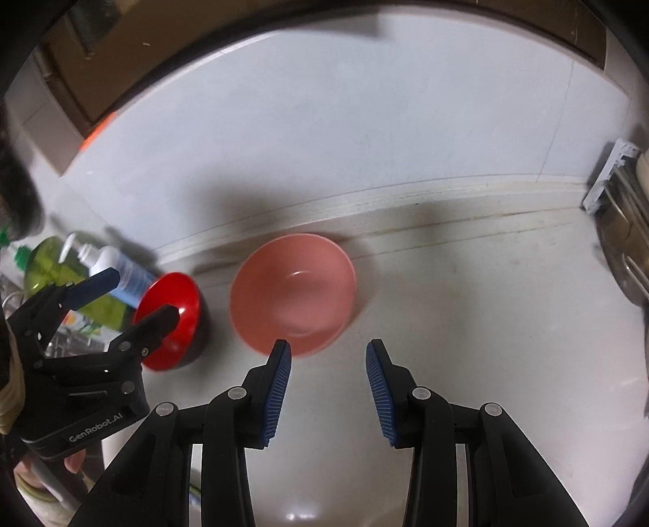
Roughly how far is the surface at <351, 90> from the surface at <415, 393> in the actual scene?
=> 7.6 inches.
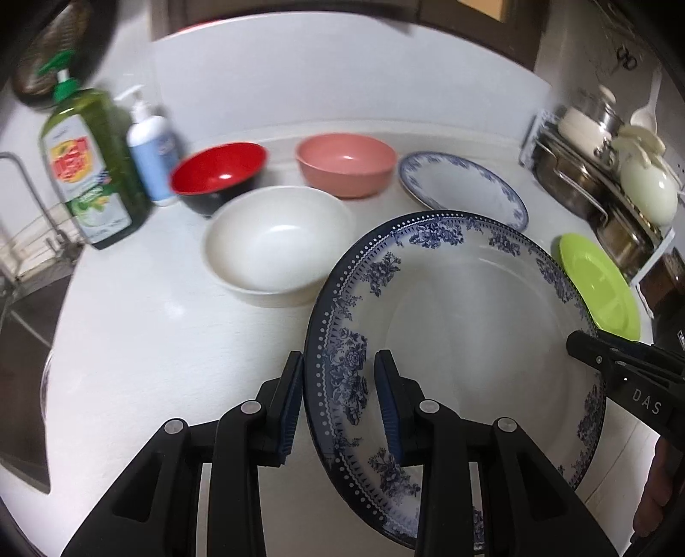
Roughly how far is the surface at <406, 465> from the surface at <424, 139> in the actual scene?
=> 17.8 inches.
